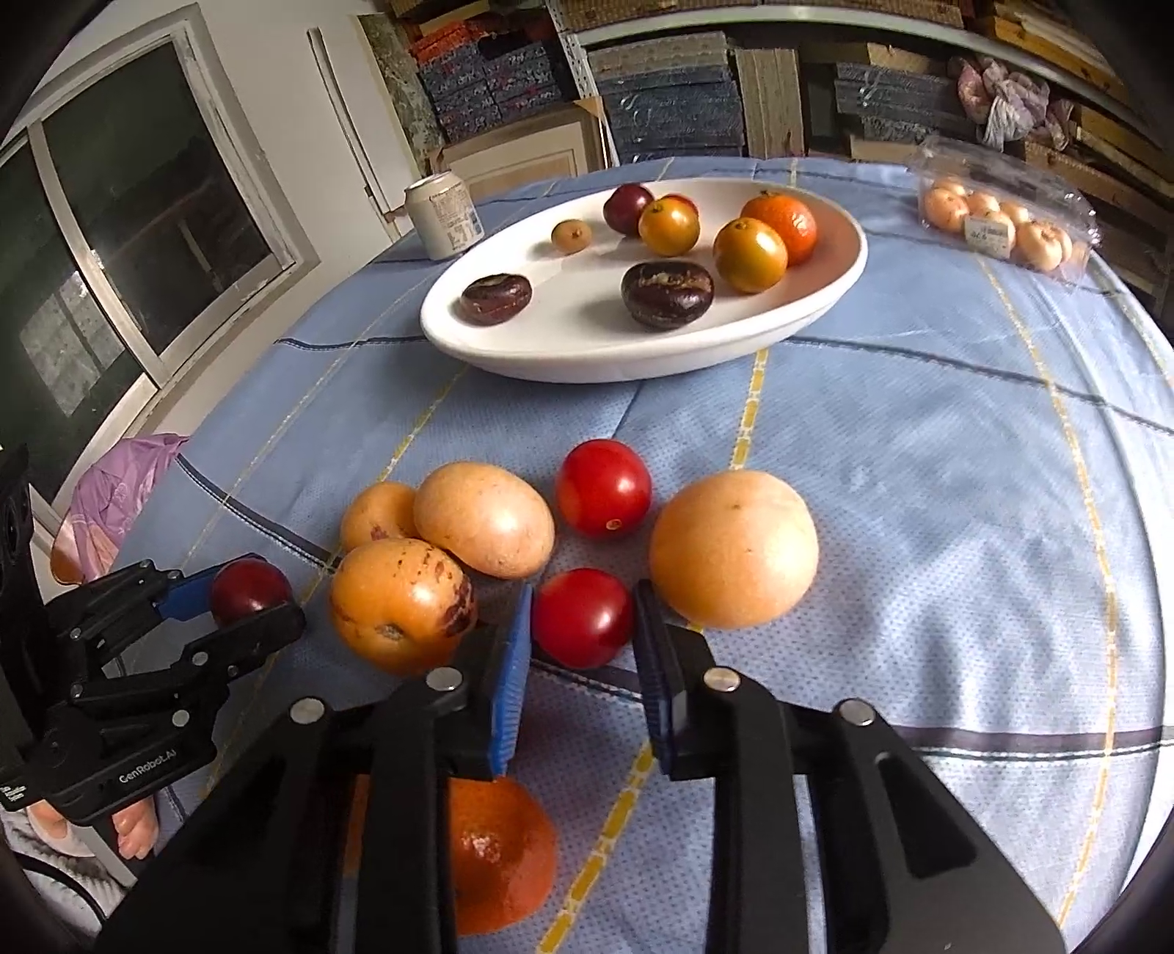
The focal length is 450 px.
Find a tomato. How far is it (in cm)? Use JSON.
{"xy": [580, 621], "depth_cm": 11.0}
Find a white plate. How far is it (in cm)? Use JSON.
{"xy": [577, 332], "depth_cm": 22.5}
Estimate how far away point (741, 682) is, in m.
0.074
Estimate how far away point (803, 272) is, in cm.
20.3
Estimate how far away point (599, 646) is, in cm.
11.0
